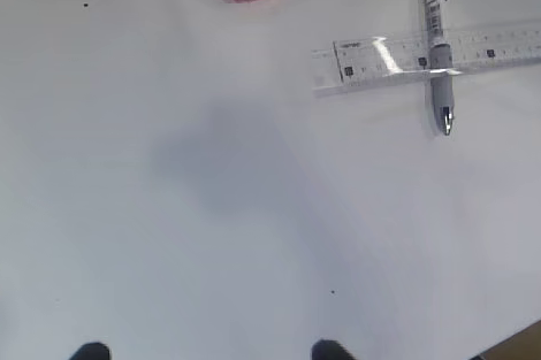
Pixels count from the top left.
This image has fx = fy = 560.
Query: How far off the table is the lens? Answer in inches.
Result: 12.6
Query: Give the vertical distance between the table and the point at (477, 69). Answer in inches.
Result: 0.0
